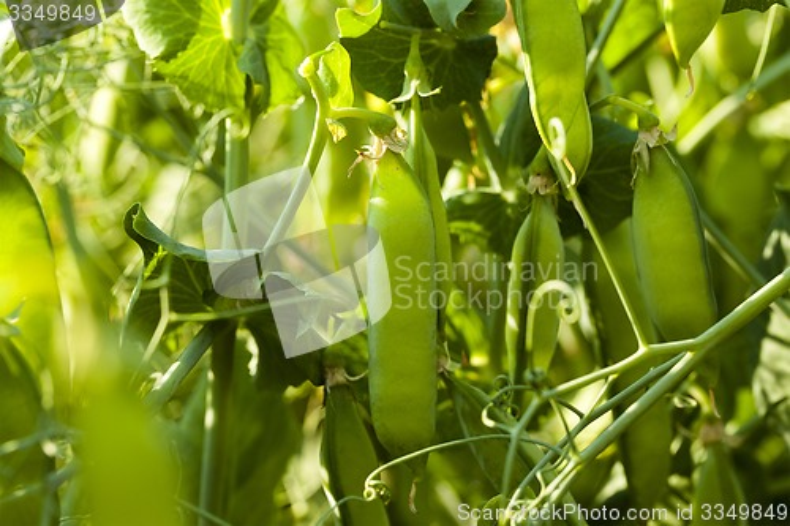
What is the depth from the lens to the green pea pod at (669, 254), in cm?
74.2
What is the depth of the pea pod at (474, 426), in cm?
76.1
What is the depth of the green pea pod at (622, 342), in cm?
79.7
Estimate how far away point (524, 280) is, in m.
0.764
